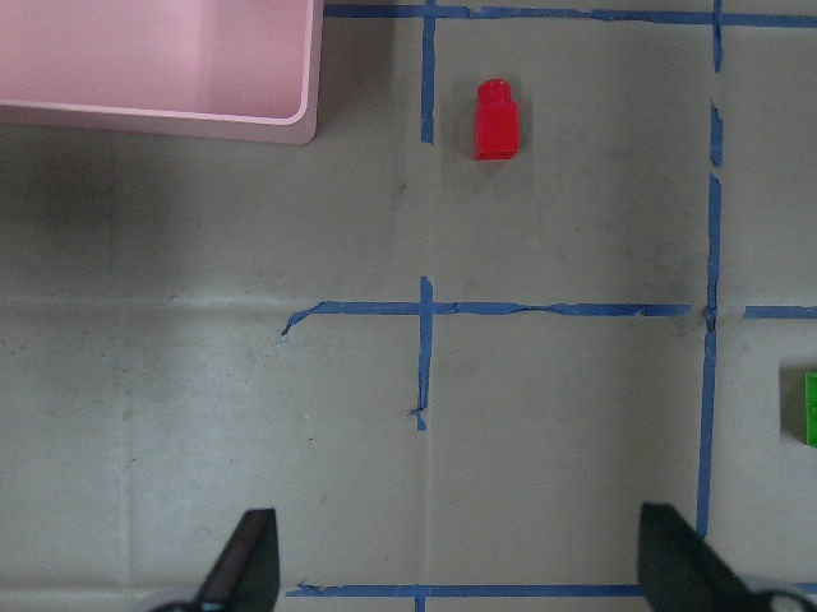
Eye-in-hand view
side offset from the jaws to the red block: 5.4 centimetres right
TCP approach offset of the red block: 31.4 centimetres
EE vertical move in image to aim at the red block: up
